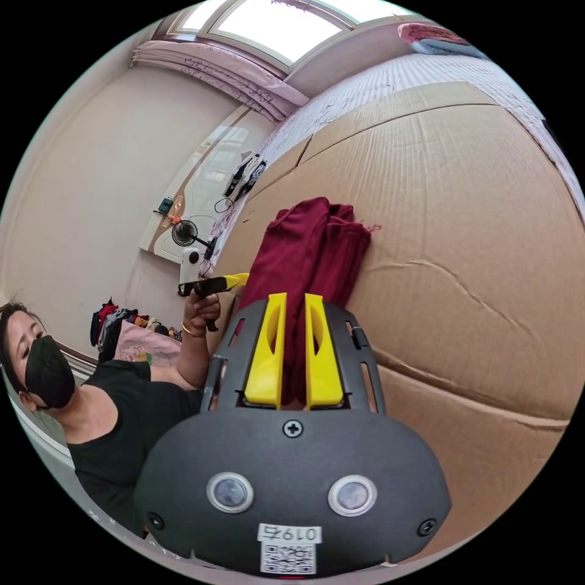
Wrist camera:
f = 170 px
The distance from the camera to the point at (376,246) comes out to 10 in.
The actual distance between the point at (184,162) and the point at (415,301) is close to 102 in.
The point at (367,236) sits 10 in from the camera.
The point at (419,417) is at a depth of 5 in.
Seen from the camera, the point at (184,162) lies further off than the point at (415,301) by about 51 in.
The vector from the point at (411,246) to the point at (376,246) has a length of 2 in.
